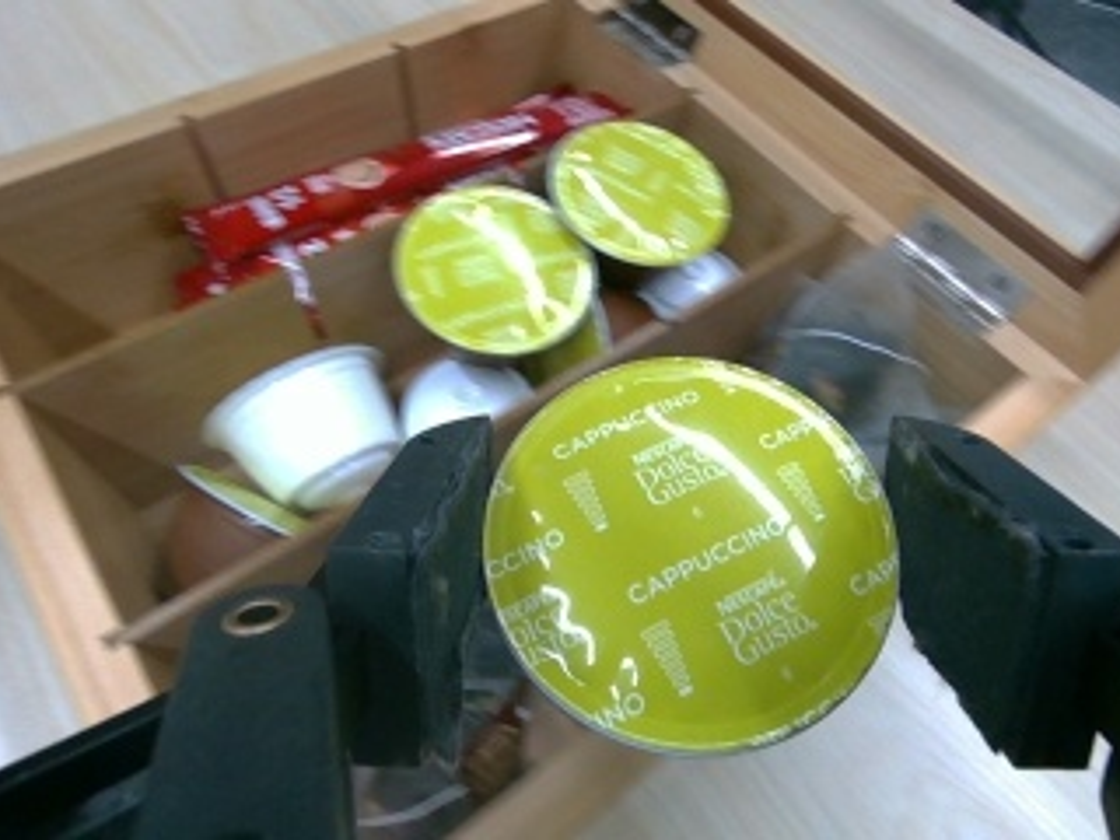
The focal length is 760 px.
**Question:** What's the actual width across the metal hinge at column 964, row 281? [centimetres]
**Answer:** 1.8 centimetres

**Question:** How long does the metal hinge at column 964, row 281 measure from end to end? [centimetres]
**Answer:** 3.8 centimetres

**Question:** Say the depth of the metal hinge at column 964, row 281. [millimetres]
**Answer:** 214 millimetres

